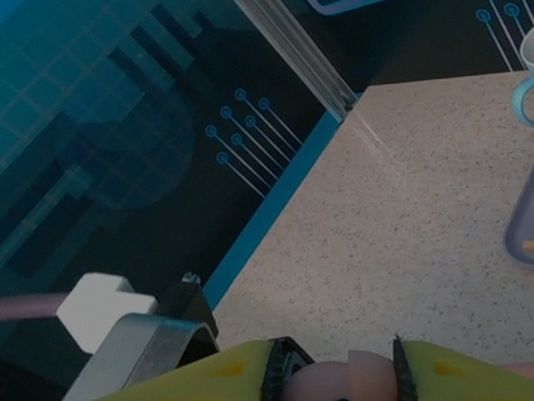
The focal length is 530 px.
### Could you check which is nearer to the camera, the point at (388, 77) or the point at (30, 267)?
The point at (30, 267)

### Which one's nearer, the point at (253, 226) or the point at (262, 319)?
The point at (262, 319)

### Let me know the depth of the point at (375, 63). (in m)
0.776 metres

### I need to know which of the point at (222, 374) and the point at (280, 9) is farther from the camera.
The point at (280, 9)

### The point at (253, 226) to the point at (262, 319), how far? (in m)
0.200 metres

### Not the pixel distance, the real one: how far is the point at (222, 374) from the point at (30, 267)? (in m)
0.660 metres

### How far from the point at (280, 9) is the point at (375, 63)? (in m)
0.166 metres

